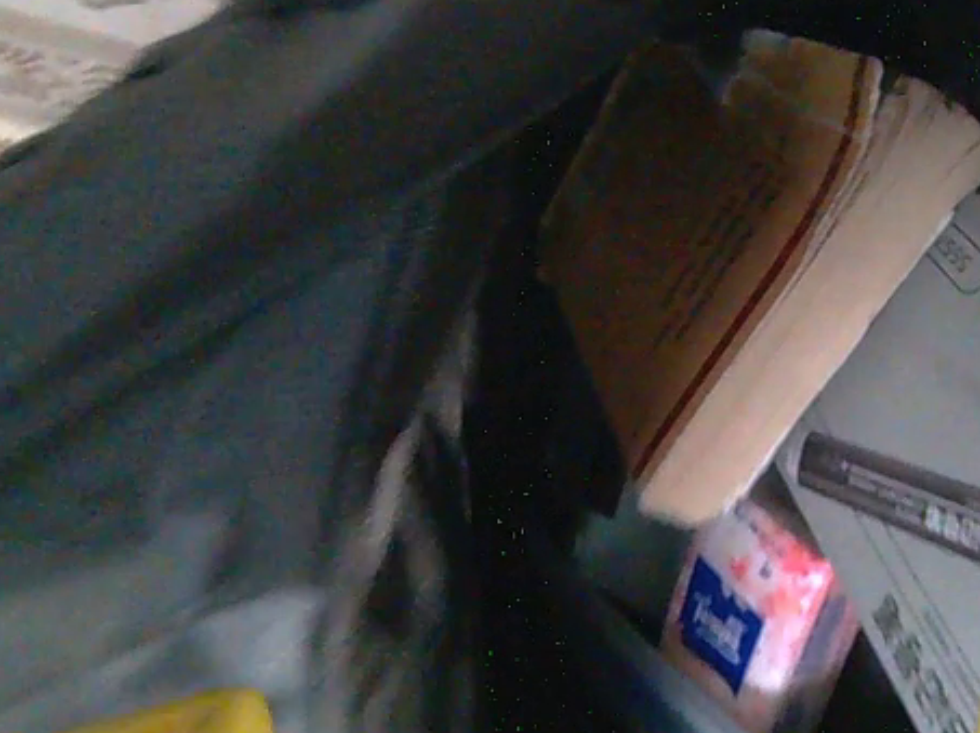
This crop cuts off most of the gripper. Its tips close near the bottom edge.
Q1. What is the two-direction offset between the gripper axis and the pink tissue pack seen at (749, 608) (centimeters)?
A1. Shift 3.5 cm to the right and 7.4 cm down.

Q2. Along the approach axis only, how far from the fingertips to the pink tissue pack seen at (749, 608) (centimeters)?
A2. Around 11.2 cm forward.

